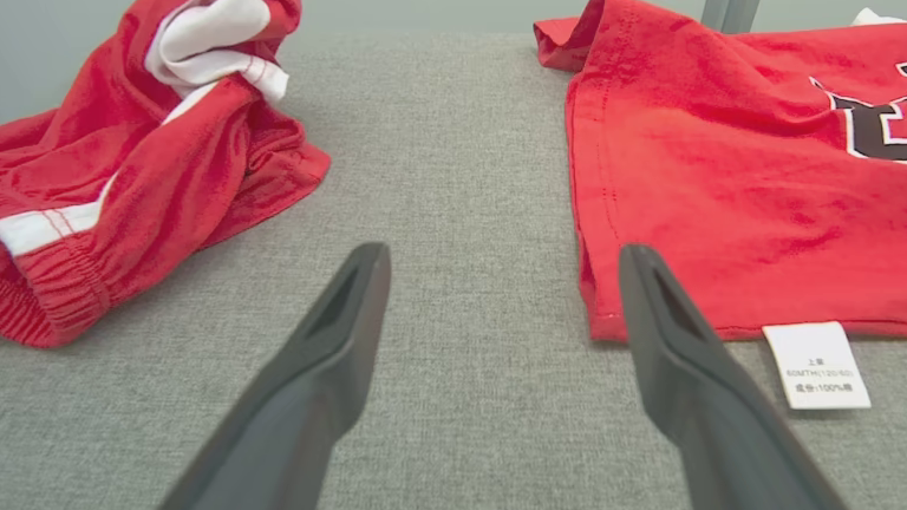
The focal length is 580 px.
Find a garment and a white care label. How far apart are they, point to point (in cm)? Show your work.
Garment: pixel (38, 215), depth ≈ 18.7 cm
White care label: pixel (809, 345), depth ≈ 19.0 cm
Gap in the image plane ≈ 26.1 cm
Depth gap = 19.0 - 18.7 = 0.3 cm
Distance = sqrt(gap in the image plane^2 + depth gap^2) = sqrt(26.1^2 + 0.3^2) = 26.1 cm
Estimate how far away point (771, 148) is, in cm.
26.7
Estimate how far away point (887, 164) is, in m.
0.239
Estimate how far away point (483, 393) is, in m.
0.184
